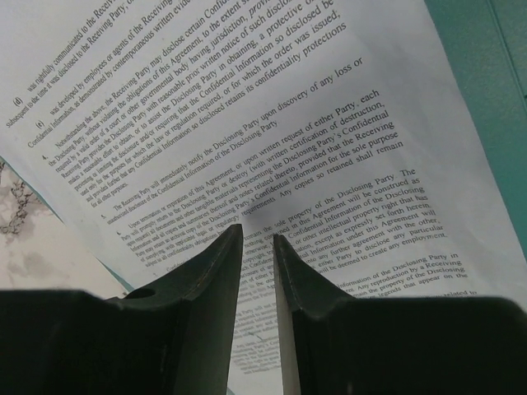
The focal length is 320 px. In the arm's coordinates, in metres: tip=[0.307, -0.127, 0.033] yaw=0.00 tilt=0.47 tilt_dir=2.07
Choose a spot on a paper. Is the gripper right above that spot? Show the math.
Paper: at (165, 123)
Spot straight below the gripper: (260, 224)
Error right in the picture ≈ -0.043 m
Error up in the picture ≈ 0.050 m
Picture right, in the arm's axes = (cos(yaw), sin(yaw)) = (cos(0.00), sin(0.00)) = (1.000, 0.000)
Picture up, in the arm's axes = (-sin(yaw), cos(yaw)) = (0.000, 1.000)
Move = error right × picture right + error up × picture up = -0.043 × (1.000, 0.000) + 0.050 × (0.000, 1.000) = (-0.043, 0.050) m
Target = tip + move = (0.307, -0.127) + (-0.043, 0.050) = (0.264, -0.077) m
Distance to move = √((-0.043)² + 0.050²) = 0.066 m
Lined up (within 0.02 m)? 0.066 ≥ 0.02, so no
